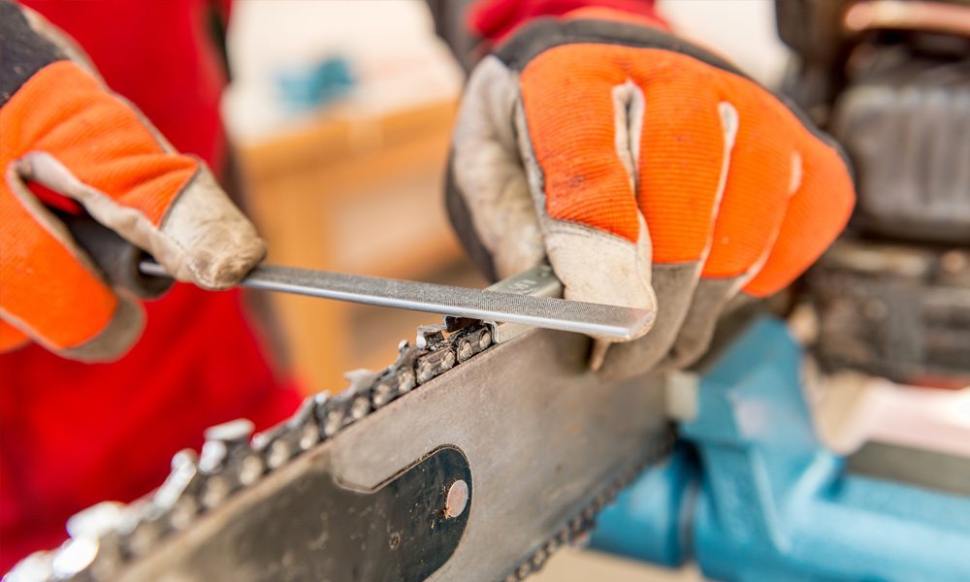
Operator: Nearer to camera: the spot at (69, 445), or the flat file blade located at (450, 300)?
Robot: flat file blade located at (450, 300)
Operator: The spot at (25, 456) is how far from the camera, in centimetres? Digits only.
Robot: 48.0
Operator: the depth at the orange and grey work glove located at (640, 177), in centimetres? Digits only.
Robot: 34.7
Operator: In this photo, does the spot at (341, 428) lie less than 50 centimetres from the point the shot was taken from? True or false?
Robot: true
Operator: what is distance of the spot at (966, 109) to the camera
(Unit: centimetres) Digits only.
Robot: 50.1
